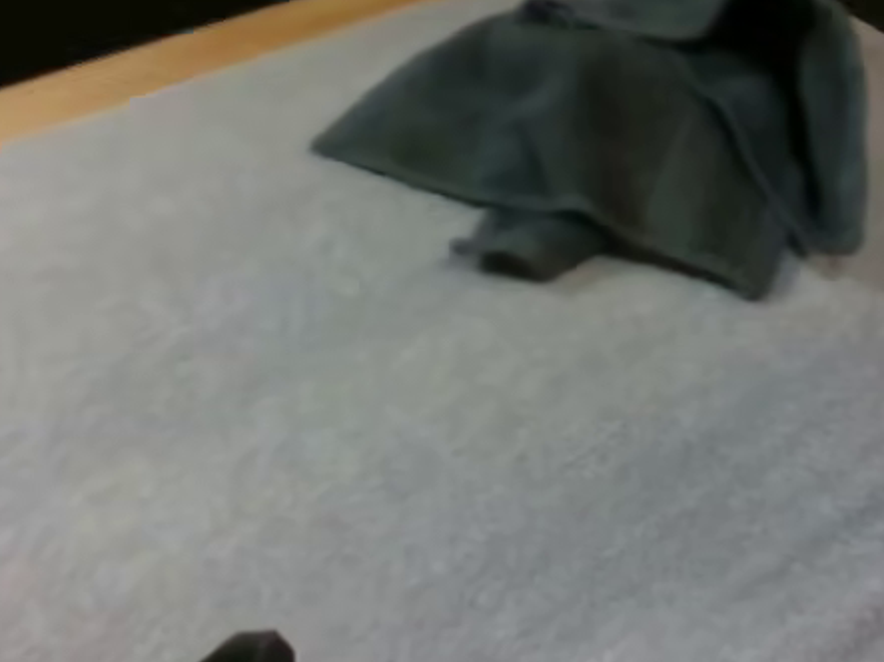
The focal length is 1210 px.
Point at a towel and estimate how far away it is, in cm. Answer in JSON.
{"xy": [637, 106], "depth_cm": 62.0}
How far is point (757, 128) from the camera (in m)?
0.628
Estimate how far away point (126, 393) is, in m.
0.507
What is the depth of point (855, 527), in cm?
48.4
